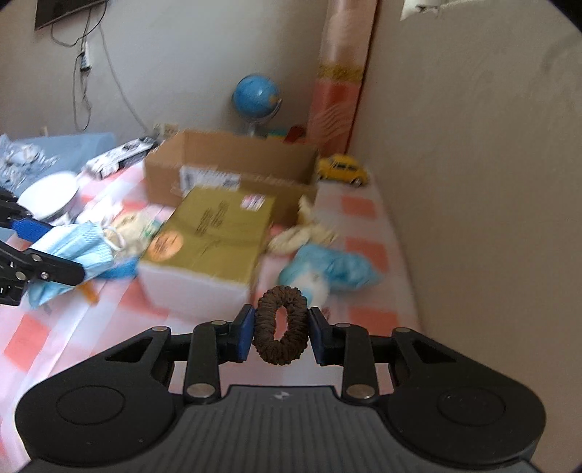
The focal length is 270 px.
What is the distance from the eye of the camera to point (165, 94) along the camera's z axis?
115.4cm

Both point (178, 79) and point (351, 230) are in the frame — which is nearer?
point (351, 230)

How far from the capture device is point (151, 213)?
1.114 feet

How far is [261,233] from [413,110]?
334mm

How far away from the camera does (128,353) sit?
2.88 inches

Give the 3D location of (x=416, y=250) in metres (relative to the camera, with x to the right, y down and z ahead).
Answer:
(0.166, 0.001, 0.307)

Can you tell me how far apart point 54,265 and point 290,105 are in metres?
1.27

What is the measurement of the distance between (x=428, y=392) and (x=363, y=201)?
408mm

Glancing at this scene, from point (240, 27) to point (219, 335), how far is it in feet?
4.42

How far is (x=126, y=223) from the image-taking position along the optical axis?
280 millimetres

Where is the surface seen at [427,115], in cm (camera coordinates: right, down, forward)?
(20.5, -19.0, 31.0)

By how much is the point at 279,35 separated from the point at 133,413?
1.35m

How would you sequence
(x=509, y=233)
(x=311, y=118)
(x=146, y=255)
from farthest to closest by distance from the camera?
1. (x=311, y=118)
2. (x=146, y=255)
3. (x=509, y=233)

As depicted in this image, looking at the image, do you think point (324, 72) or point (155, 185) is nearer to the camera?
point (155, 185)

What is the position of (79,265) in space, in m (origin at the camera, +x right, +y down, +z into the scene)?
(-0.143, 0.011, 0.152)

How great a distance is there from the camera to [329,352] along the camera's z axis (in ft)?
0.31

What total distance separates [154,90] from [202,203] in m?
1.32

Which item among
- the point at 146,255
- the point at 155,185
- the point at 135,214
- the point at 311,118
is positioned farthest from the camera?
the point at 311,118

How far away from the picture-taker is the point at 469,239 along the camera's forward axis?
20.5 cm

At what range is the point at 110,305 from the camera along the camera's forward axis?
22.3 centimetres

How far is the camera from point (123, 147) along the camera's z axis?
18.14 inches

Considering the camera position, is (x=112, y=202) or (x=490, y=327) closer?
(x=490, y=327)

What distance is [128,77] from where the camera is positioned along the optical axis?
107.6 cm
